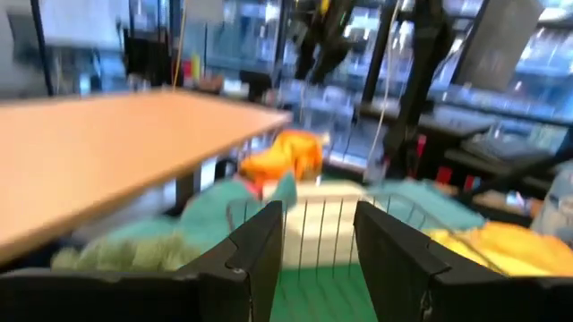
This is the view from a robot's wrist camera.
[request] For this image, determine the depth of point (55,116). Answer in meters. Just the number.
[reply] 0.908
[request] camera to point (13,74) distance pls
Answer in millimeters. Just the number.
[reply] 3074
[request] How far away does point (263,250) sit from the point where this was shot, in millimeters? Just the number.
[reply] 69
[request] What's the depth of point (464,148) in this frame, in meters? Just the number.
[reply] 1.016
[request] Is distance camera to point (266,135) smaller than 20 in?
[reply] no
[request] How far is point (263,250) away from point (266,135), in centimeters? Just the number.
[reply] 100.6
